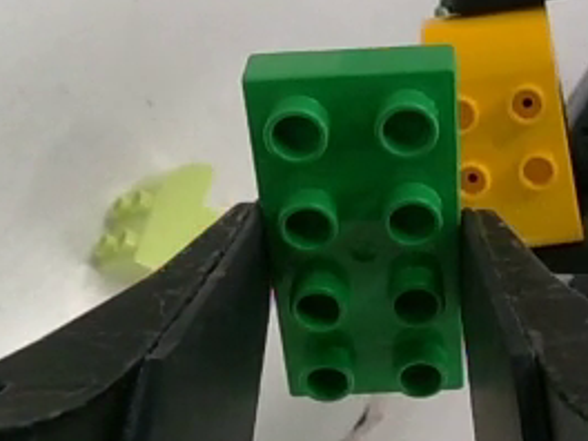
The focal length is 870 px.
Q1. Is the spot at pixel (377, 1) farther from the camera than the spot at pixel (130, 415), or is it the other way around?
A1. the spot at pixel (377, 1)

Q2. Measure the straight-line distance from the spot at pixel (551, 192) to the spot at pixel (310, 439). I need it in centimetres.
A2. 22.8 centimetres

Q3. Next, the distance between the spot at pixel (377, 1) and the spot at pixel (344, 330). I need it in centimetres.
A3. ~33.9 centimetres

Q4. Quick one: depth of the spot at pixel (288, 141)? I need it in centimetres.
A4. About 13.4 centimetres from the camera.

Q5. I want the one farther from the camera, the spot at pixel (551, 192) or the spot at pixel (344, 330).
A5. The spot at pixel (551, 192), I'd say.

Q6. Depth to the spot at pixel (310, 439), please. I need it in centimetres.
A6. Around 39.8 centimetres.

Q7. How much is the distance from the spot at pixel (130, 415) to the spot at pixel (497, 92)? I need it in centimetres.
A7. I get 14.2 centimetres.

